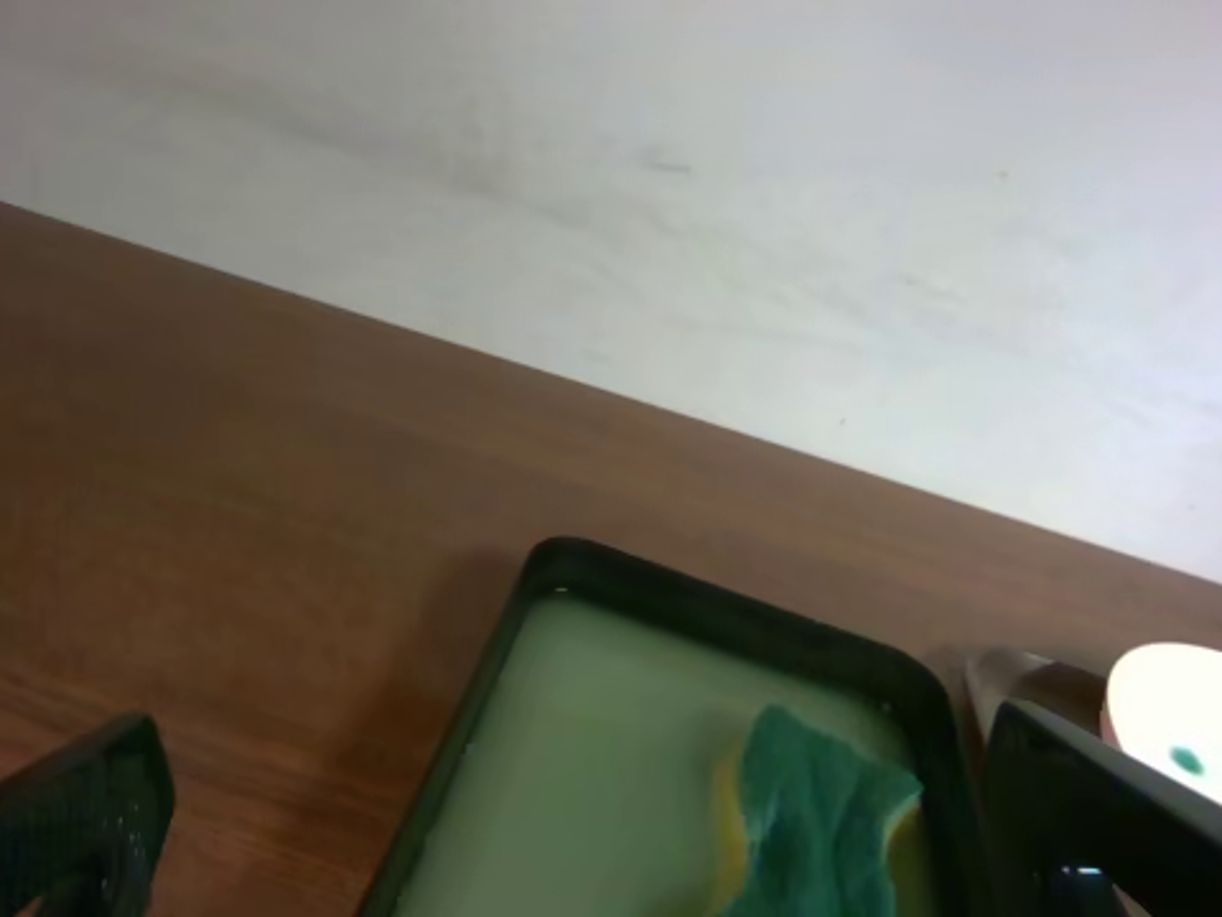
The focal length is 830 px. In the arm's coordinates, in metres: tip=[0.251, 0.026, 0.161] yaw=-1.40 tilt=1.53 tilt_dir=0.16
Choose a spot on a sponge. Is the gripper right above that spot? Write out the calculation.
Sponge: pixel (815, 803)
Going straight down, the gripper lands: below the picture
Gap right in the picture ~ 0.124 m
Gap up in the picture ~ 0.133 m
Picture right, in the arm's axes = (cos(yaw), sin(yaw)) = (cos(-1.40), sin(-1.40)) = (0.170, -0.985)
Picture up, in the arm's axes = (-sin(yaw), cos(yaw)) = (0.985, 0.170)
Move = gap right * picture right + gap up * picture up = 0.124 * (0.170, -0.985) + 0.133 * (0.985, 0.170) = (0.152, -0.100) m
Goal = tip + move = (0.251, 0.026) + (0.152, -0.100) = (0.403, -0.074) m
Distance to move = sqrt(0.152**2 + (-0.100)**2) = 0.182 m
Lined up (within 0.02 m)? 0.182 >= 0.02, so no
